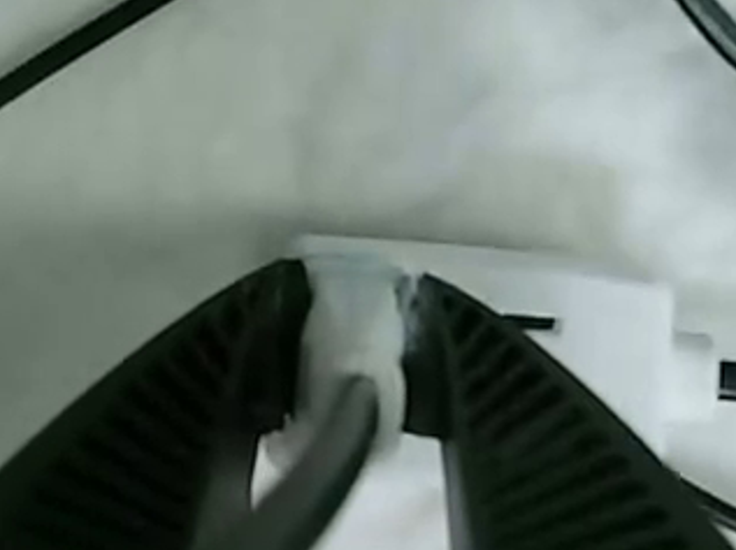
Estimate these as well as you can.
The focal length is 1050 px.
Could you tell me how far apart the spot at 358,128 and the spot at 186,193 really are (inches)? No need to be exact. Tell me briefly.
Straight line: 1 in.

Camera-to-spot at 312,29 range (inches)? No need to be exact. Tell me briefly.
Close to 5 in.

Can you tell how far the spot at 358,128 is from the camera (inches)? No need to be exact. Tell me briefly.
About 5 in from the camera.

How much distance lies between the spot at 94,349 and the spot at 423,212, point to point (inches)? No need to be exact. Tell me briefly.
Somewhere around 2 in.

Distance of the spot at 414,404 from the lens (inches)? No need to be exact. Tell me briefly.
About 5 in from the camera.

